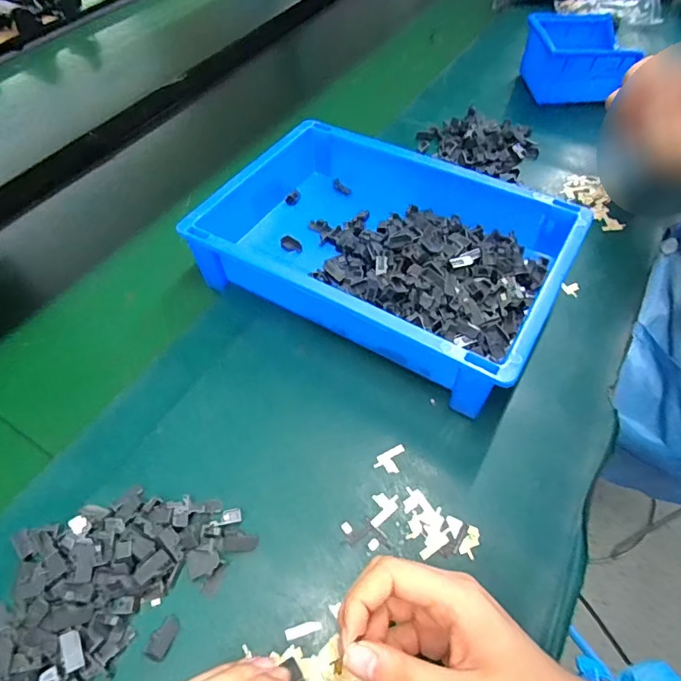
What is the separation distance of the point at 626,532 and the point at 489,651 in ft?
3.17

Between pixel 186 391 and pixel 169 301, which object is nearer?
pixel 186 391

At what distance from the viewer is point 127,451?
1.173 ft

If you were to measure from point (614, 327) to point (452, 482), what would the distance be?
0.22 metres

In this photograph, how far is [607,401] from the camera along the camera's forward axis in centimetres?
38.7

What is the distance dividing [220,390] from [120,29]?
2.900 feet

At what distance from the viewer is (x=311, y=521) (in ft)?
1.08

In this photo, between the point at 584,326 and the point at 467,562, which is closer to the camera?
the point at 467,562

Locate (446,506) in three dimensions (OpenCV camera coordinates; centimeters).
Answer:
(7.6, 11.9, 34.1)

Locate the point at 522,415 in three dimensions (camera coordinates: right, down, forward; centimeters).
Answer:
(14.8, 6.1, 38.6)

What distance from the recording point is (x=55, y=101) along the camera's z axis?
754 mm

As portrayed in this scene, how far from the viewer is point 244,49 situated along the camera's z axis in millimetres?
758

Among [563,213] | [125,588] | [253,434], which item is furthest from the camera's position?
[563,213]

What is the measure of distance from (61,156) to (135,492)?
1.555ft

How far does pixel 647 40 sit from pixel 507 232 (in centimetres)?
72.0

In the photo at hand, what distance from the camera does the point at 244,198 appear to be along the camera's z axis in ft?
1.53

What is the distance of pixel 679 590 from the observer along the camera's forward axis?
930 mm

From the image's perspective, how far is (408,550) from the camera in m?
0.32

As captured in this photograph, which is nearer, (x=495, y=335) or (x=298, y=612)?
(x=298, y=612)

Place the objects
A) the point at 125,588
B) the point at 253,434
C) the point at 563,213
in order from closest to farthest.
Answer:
the point at 125,588 → the point at 253,434 → the point at 563,213

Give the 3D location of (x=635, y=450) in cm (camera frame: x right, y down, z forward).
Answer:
(39.8, 14.8, 64.0)

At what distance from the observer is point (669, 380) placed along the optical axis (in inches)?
22.19

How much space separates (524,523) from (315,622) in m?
0.16
